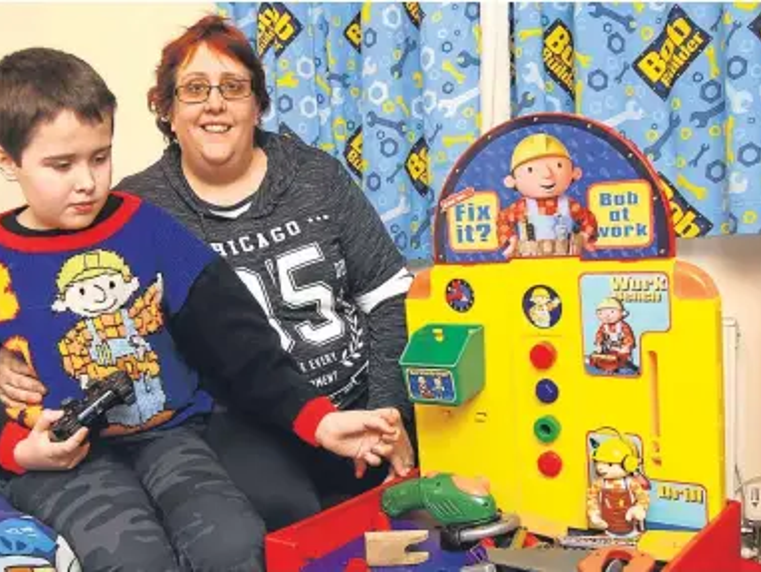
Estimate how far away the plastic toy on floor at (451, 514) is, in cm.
121.1
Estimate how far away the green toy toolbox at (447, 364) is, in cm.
126.6
